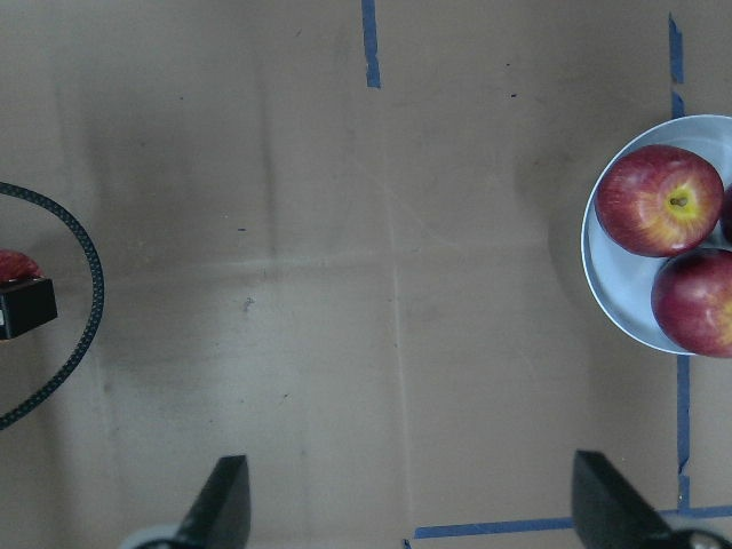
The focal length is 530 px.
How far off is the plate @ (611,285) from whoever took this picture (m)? Seen from the camera, the plate @ (611,285) lies at a depth of 0.416 meters.
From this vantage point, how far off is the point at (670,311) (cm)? From the viewpoint of this photo, the point at (670,311) is 38.6 centimeters away.
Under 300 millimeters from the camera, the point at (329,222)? No
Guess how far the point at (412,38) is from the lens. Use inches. The distance from the camera to the point at (412,38) is 16.2 inches.
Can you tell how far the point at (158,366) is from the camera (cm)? Along the camera's viewing axis, the point at (158,366) is 43.7 centimeters out.
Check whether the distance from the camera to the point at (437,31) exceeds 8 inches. Yes
